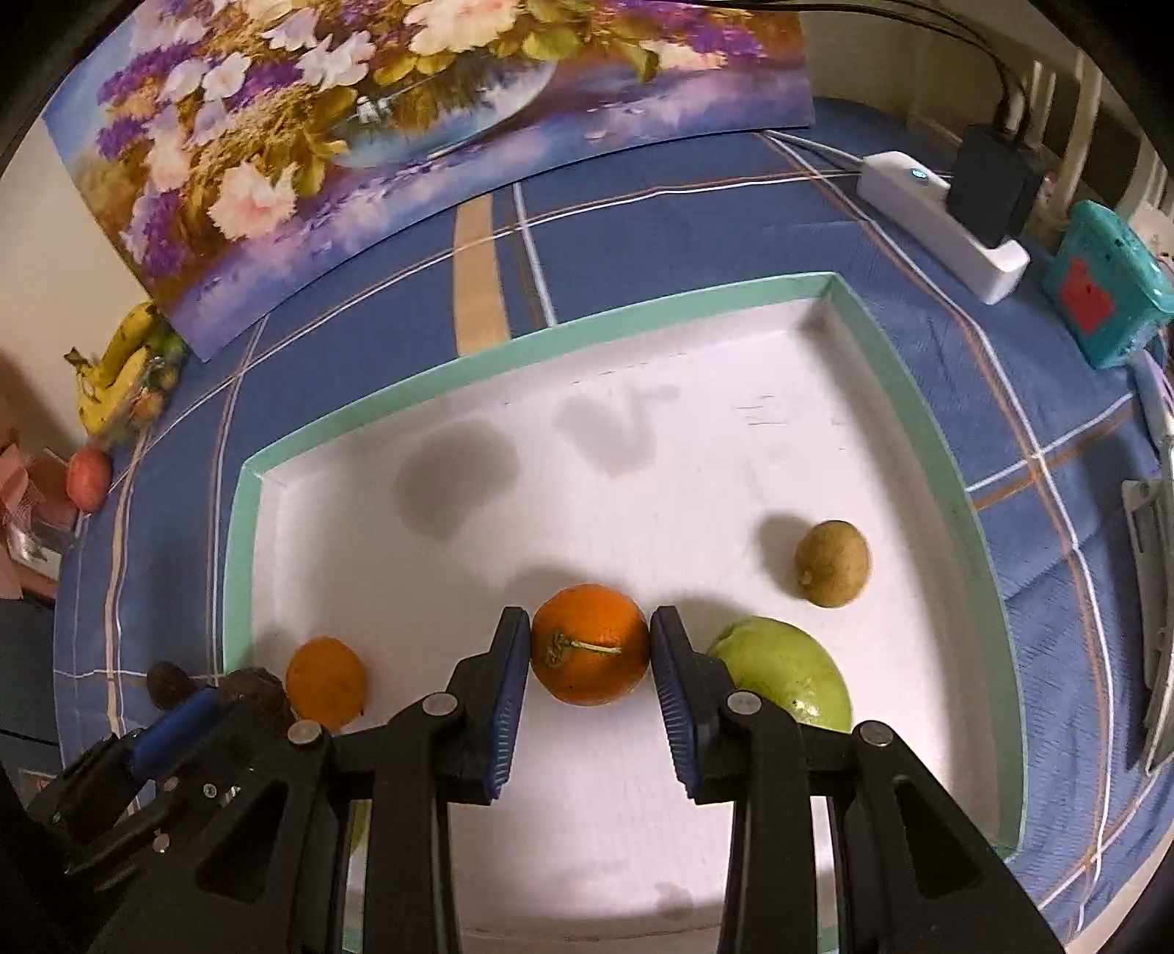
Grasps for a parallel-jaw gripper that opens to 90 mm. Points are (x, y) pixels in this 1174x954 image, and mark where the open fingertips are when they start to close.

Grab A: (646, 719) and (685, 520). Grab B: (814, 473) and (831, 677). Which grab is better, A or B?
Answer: B

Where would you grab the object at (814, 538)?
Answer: [[784, 511], [861, 632]]

